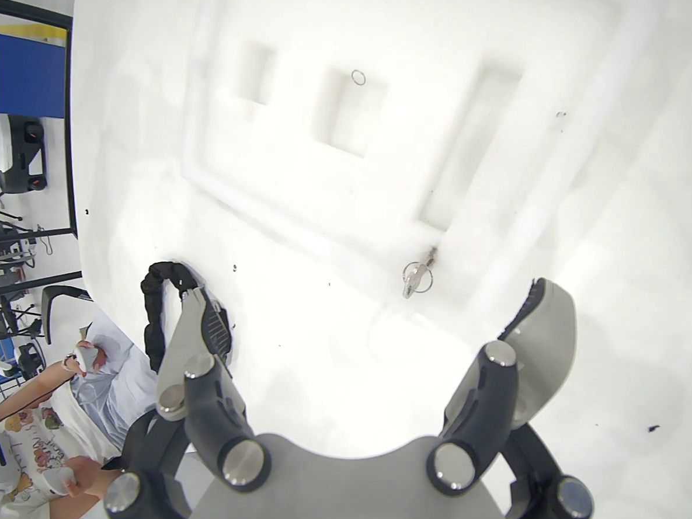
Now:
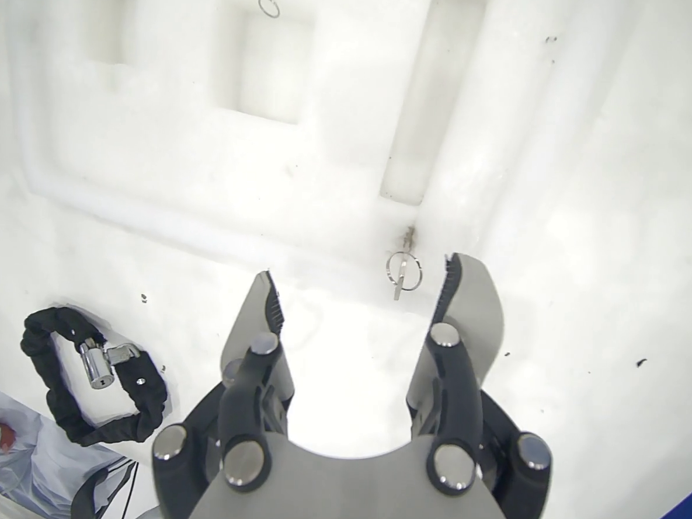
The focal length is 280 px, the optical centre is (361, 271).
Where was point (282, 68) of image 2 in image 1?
[361, 118]
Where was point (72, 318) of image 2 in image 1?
[182, 272]
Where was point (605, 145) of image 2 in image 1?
[628, 203]
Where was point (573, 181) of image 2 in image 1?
[593, 232]
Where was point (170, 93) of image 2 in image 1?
[285, 126]
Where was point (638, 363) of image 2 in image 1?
[650, 428]
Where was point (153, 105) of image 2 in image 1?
[273, 132]
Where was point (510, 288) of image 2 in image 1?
hidden
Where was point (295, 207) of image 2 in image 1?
[351, 216]
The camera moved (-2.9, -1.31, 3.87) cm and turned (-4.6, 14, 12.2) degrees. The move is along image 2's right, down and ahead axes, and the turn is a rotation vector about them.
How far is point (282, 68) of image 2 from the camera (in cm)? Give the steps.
In image 1: (361, 118)
Lens distortion: too large to triangulate
Depth by eye: about 13.0 cm
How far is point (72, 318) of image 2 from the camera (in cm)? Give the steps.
In image 1: (182, 272)
Lens distortion: too large to triangulate
Depth by eye: about 25.4 cm
